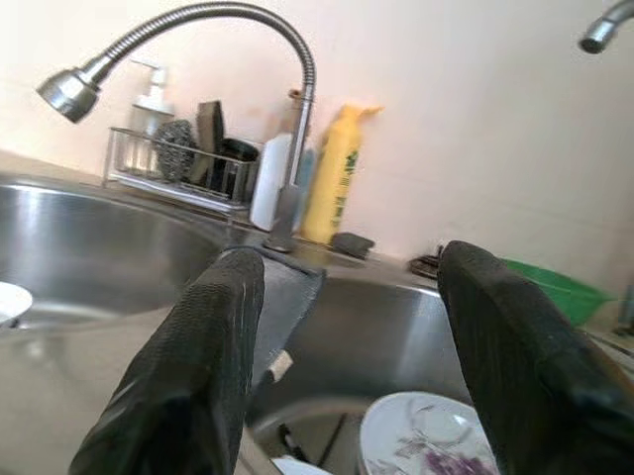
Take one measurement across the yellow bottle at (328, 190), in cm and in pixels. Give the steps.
Real size: about 19.4 cm
Edge pixels: (311, 239), (359, 107)
Size in the image = sqrt((359 - 311)^2 + (239 - 107)^2) = 140 px
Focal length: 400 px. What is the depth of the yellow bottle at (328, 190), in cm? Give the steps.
Distance = focal length * real size / size in the image = 400 * 19.4 / 140 = 55.4 cm
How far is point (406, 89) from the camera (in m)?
0.56
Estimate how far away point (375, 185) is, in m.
0.58
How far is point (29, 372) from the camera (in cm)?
16.9
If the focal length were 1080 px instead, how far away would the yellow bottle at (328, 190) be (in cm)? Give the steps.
Distance = focal length * real size / size in the image = 1080 * 19.4 / 140 = 149.7 cm
